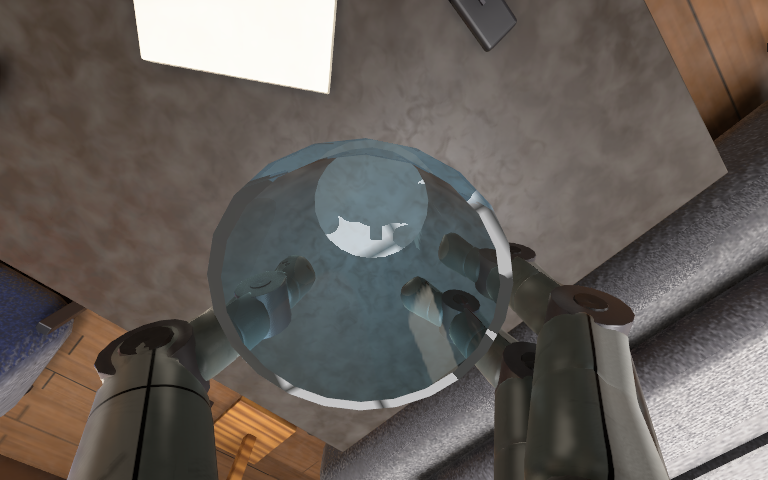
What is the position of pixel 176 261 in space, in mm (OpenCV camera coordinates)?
(-377, 39, 514)

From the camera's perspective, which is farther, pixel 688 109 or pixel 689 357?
pixel 689 357

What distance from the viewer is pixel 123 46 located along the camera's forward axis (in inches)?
15.34

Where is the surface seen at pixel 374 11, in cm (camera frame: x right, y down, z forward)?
(-1.3, -31.3, 38.7)

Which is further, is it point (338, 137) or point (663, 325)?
point (663, 325)

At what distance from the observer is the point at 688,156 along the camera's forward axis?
0.481 metres

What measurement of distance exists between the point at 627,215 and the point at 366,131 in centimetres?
49.5

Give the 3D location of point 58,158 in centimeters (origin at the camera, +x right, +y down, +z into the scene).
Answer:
(-50.6, -12.7, 44.0)

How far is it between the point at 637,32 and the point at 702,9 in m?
0.741

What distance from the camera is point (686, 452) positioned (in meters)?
0.809

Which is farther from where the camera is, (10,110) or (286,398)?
(286,398)

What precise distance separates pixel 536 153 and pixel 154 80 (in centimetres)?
59.2

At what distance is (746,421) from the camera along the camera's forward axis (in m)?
0.768

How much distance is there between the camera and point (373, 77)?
417mm

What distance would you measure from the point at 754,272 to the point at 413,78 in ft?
3.332

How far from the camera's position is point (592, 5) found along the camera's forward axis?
1.297 ft

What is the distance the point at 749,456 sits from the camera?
795mm

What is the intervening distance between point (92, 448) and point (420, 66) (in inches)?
18.81

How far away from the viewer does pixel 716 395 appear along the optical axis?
0.722 meters

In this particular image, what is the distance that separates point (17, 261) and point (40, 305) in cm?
65.6

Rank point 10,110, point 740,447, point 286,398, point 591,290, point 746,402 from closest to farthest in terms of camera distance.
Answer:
1. point 591,290
2. point 10,110
3. point 286,398
4. point 746,402
5. point 740,447

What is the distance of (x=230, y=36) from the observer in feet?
1.228

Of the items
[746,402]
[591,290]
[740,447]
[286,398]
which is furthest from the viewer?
[740,447]
